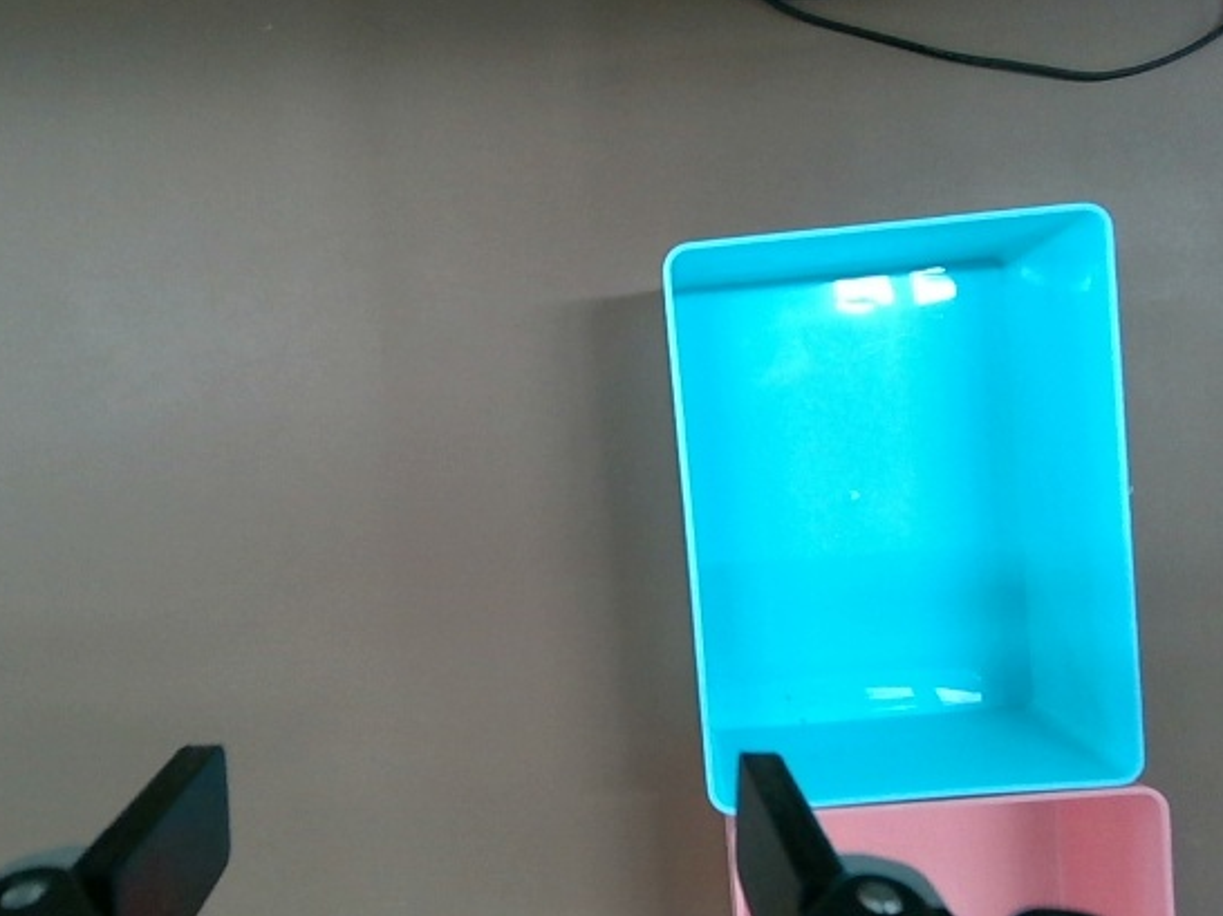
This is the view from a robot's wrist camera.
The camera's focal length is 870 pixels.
What's the blue bin at pixel x=897, y=390's width (millimeters)? A rough figure will do. Digits only.
245
The pink bin at pixel x=1091, y=854 — depth (millimeters)? A rough figure will do. Digits only.
542
The pink bin at pixel x=1091, y=854 to the blue bin at pixel x=897, y=390, how far (millimeters)? A rough figure will do. Digits only.
317
